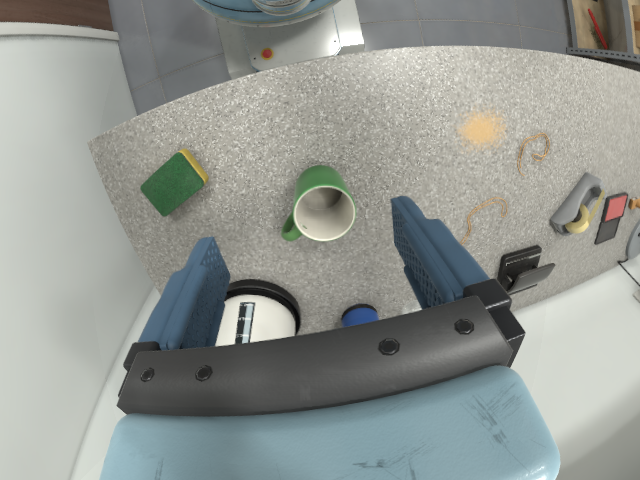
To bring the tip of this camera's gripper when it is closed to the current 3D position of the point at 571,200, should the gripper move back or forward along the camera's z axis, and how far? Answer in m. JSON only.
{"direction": "forward", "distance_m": 0.309}

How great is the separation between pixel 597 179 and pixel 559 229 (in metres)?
0.15

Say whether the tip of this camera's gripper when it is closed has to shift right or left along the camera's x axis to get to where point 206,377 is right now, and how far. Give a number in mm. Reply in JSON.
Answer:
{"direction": "left", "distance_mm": 19}

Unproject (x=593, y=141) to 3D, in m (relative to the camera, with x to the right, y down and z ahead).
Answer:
(0.593, -0.214, 0.412)

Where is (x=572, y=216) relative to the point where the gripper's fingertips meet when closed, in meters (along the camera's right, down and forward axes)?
(0.533, -0.049, 0.295)

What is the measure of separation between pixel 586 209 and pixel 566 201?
0.05 m

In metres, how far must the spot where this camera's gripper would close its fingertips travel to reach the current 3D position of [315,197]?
0.30

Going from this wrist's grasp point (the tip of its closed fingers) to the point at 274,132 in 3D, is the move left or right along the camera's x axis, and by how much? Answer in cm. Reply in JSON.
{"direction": "left", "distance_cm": 5.7}

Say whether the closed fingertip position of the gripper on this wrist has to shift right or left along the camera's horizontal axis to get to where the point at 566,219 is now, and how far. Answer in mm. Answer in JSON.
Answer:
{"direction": "right", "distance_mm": 524}

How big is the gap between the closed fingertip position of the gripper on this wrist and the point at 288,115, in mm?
293

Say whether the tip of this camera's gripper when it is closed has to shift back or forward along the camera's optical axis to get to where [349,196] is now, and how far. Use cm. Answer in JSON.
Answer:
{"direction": "forward", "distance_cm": 19.9}

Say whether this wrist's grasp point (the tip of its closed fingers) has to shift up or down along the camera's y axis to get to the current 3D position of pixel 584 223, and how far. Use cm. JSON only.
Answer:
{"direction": "up", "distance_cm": 3.4}

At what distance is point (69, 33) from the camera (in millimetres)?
597

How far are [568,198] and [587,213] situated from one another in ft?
0.19

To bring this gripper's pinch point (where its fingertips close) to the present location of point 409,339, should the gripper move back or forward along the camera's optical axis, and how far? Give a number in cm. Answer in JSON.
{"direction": "back", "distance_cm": 9.4}

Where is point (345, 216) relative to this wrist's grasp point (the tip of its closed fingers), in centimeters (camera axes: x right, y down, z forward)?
(4.3, -3.2, 24.5)

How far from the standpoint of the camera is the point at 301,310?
22.50 inches

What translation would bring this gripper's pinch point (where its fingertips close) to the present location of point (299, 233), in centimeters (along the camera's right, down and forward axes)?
(-1.9, -0.8, 23.3)

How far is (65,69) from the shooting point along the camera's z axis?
0.63 metres

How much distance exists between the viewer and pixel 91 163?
81.0 cm
